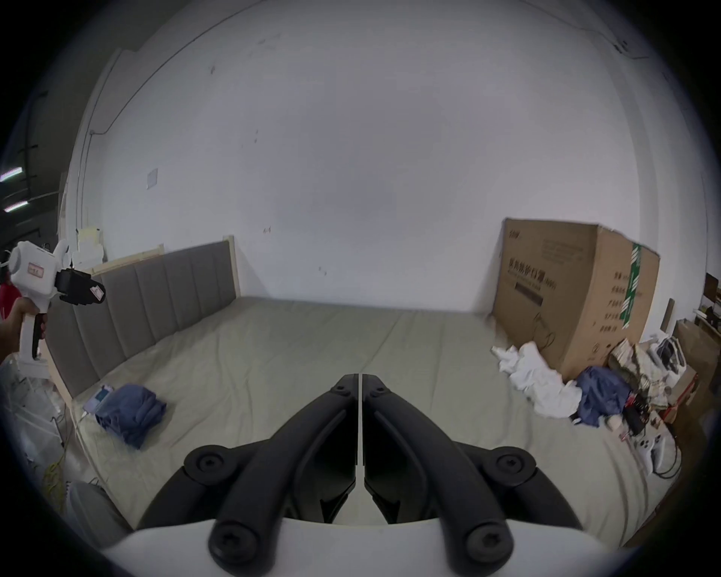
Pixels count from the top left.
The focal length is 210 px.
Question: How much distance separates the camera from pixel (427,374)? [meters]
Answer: Roughly 0.586 m from the viewpoint.

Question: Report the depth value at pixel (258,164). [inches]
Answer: Approximately 39.6 in.

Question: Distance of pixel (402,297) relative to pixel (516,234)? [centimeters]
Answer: 64.4 cm

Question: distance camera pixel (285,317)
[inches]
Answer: I'd estimate 38.0 in.

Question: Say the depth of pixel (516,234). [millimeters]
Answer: Maybe 773 mm.

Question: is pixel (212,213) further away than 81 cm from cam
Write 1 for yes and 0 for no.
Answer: 1

